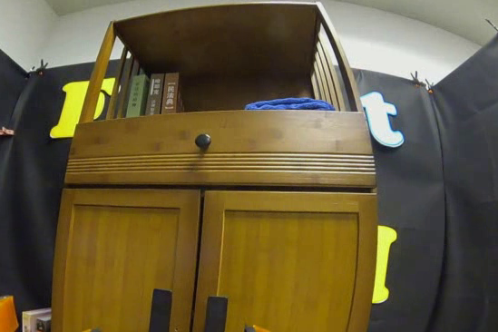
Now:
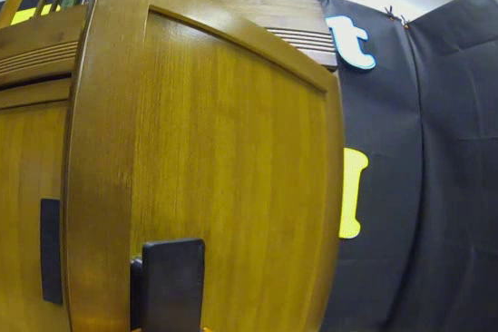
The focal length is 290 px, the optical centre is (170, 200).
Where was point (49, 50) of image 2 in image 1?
[149, 158]
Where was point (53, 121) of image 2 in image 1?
[157, 224]
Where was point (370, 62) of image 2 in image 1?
[399, 138]
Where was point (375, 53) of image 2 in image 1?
[404, 128]
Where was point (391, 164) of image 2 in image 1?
[417, 235]
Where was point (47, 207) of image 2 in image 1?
[160, 295]
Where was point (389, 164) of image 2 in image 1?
[415, 235]
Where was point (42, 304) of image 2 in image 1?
out of view
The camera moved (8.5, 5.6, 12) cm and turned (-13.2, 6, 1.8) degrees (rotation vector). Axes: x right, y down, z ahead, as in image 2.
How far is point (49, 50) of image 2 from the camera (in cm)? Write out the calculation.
In image 1: (149, 158)
Lens distortion: too large to triangulate
Depth ≈ 34.9 cm
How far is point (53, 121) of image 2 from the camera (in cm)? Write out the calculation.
In image 1: (157, 224)
Lens distortion: too large to triangulate
Depth ≈ 35.3 cm
